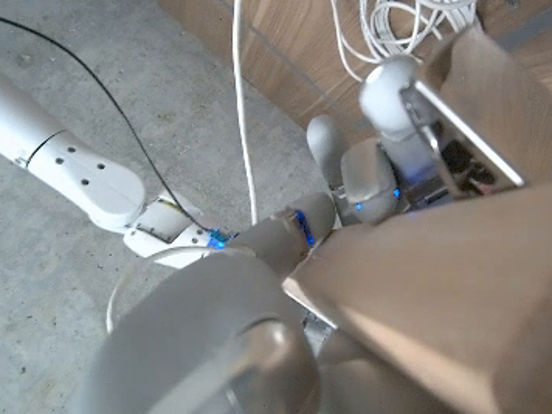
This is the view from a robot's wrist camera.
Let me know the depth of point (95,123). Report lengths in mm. It's about 826 mm away.
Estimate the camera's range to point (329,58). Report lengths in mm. Roughly 582 mm.
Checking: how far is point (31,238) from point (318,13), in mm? It's about 686 mm.
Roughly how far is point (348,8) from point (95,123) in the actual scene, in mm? About 601 mm apart.
